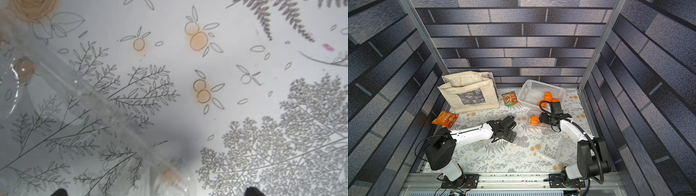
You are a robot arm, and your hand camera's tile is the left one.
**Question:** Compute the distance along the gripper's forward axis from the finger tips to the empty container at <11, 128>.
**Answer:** about 5.3 cm

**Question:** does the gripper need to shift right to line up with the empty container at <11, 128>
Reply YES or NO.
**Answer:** NO

